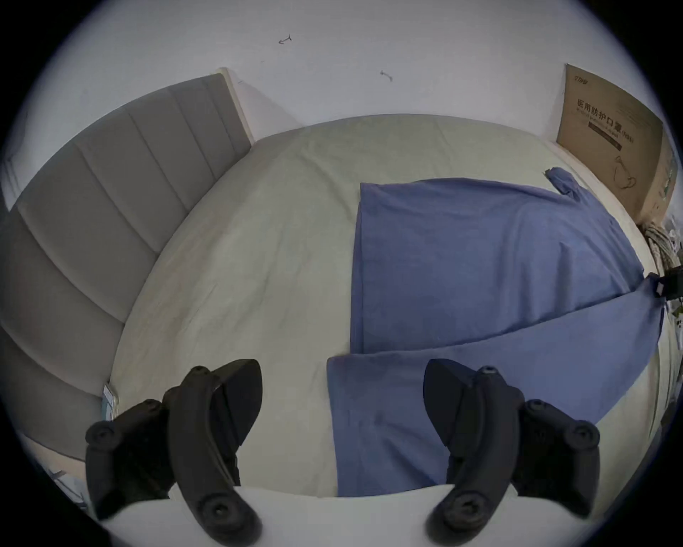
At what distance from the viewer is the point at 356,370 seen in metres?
0.145

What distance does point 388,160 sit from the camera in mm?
338

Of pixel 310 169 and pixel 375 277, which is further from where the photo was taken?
pixel 310 169

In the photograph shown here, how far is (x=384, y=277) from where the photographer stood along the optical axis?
190 mm

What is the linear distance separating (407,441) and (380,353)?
7.2 centimetres

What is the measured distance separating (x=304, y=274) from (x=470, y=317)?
167mm

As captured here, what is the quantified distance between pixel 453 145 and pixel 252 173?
1.598 feet

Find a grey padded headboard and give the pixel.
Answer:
[93, 223]

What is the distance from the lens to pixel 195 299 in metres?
0.221

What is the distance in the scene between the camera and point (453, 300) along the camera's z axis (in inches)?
6.44

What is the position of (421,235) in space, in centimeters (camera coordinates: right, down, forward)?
(8.9, -4.4, 21.4)

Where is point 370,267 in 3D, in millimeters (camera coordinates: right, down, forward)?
(28, -7, 199)

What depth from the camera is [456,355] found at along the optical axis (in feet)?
0.443

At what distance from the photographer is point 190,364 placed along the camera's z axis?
0.167 m

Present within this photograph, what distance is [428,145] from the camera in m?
0.369

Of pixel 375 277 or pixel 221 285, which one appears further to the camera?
pixel 221 285

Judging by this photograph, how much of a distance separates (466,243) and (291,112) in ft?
2.658

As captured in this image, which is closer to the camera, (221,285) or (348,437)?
(348,437)
